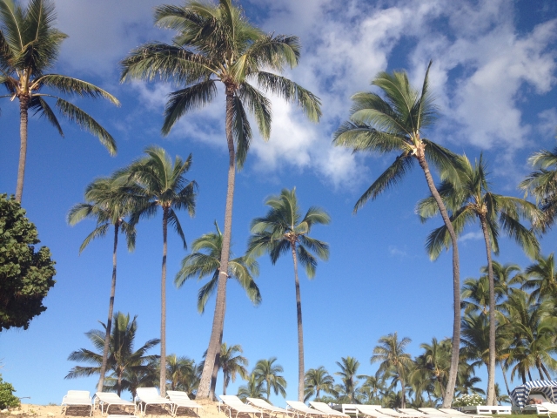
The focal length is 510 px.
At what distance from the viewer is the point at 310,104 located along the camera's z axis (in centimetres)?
1994

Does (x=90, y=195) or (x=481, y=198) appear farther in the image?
(x=90, y=195)

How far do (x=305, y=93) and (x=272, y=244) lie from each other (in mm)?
13705

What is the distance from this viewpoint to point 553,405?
789 inches

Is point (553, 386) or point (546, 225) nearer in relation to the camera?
point (546, 225)

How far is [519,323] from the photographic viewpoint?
3325 centimetres

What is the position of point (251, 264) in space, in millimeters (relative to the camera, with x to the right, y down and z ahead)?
(-1734, 3609, 33562)

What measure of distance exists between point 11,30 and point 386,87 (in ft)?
46.9

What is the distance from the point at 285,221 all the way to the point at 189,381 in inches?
1089

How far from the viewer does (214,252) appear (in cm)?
3269

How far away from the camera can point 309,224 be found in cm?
3170

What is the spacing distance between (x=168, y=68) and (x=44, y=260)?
26.6 feet

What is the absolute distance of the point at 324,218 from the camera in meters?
31.4

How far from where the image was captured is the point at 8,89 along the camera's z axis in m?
17.3

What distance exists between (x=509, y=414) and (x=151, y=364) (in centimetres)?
2520

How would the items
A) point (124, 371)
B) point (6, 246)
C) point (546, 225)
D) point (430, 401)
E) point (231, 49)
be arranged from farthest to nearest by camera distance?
point (430, 401) → point (124, 371) → point (546, 225) → point (231, 49) → point (6, 246)

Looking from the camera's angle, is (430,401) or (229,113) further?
(430,401)

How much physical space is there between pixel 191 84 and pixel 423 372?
38.2 metres

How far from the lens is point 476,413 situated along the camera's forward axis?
2181 cm

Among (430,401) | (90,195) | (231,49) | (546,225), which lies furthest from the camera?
(430,401)

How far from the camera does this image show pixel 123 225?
31.9 m

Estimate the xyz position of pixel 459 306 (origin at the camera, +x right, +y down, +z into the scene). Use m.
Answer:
(7.17, 3.89, 20.41)

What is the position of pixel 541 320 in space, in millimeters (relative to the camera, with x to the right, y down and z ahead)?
(17338, 7365, 33844)
